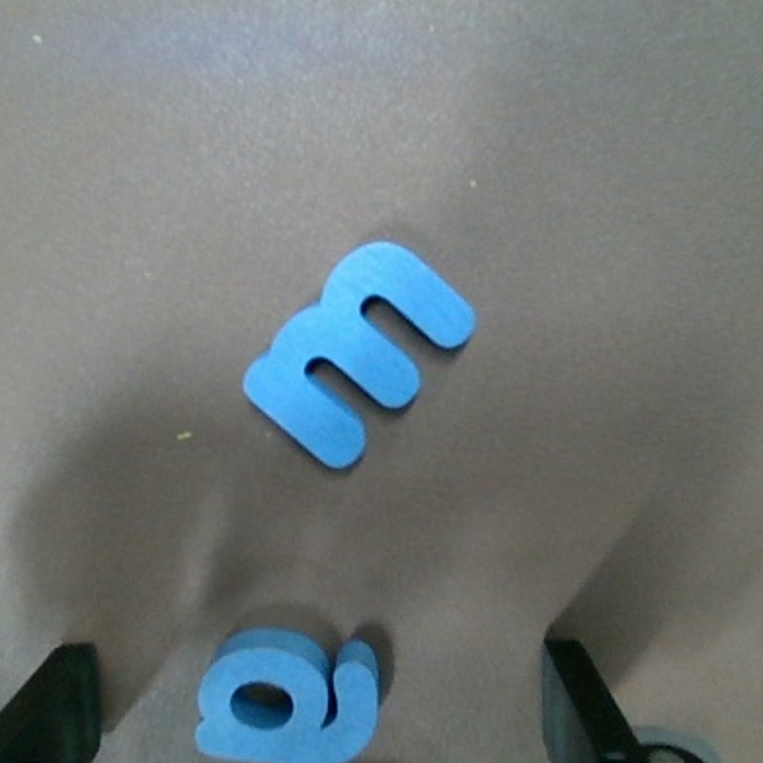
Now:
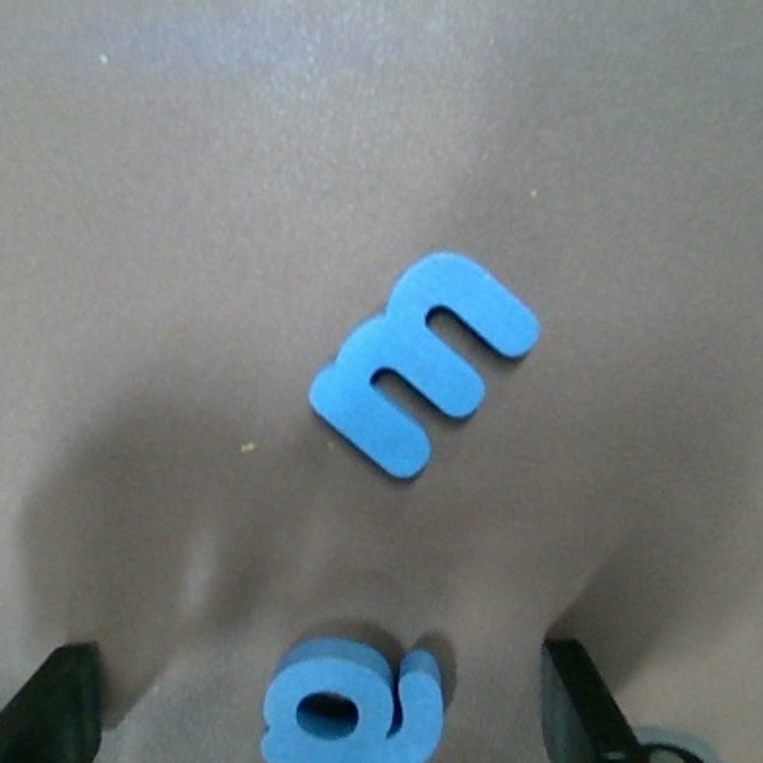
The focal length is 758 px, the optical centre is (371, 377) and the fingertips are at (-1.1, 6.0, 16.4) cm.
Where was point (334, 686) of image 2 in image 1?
[268, 677]
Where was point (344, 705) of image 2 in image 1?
[279, 695]
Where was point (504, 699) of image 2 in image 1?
[443, 691]
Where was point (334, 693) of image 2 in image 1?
[269, 683]
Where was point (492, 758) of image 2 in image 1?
[430, 749]
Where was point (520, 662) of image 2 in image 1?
[457, 653]
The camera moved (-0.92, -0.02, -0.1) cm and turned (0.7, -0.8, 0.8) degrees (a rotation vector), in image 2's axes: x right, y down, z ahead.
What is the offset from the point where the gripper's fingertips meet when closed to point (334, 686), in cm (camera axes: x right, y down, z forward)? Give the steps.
Match in image 1: (268, 677)
Lens distortion: small
Without the rotation = (268, 677) rotated by (-0.7, 0.8, -0.8) degrees = (283, 689)
Shift in x = 283 - 334 = -51 px
Pixels from centre = 283 - 371 = -88 px
Depth = (focal length * move right - pixels from centre * move ahead) / shift = (758 * (-0.92) - (-88) * (-0.1)) / (-51) = (-697.36 - 8.8) / (-51) = -706.16 / (-51) = 13.8 cm
Right of the camera = (x - centre x) * depth / focal length = (334 - 371) * 13.8 / 758 = -0.7 cm
Down from the camera = (y - centre y) * depth / focal length = (686 - 377) * 13.8 / 758 = 5.6 cm
Offset = (right, down, depth) - fingertips = (-0.7, 5.6, 13.8) - (-1.1, 6.0, 16.4) = (0.4, -0.4, -2.6) cm
Would closing now pinch that exact spot? maybe
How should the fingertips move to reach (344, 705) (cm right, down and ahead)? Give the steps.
Match in image 1: (279, 695)
Lens distortion: small
Without the rotation = (279, 695) rotated by (-0.7, 0.8, -0.8) degrees = (294, 707)
Shift in x = 294 - 344 = -50 px
Pixels from centre = 294 - 371 = -77 px
Depth = (focal length * move right - pixels from centre * move ahead) / shift = (758 * (-0.92) - (-77) * (-0.1)) / (-50) = (-697.36 - 7.7) / (-50) = -705.06 / (-50) = 14.1 cm
Right of the camera = (x - centre x) * depth / focal length = (344 - 371) * 14.1 / 758 = -0.5 cm
Down from the camera = (y - centre y) * depth / focal length = (705 - 377) * 14.1 / 758 = 6.1 cm
Offset = (right, down, depth) - fingertips = (-0.5, 6.1, 14.1) - (-1.1, 6.0, 16.4) = (0.6, 0.1, -2.3) cm
Would closing now pinch that exact spot? yes
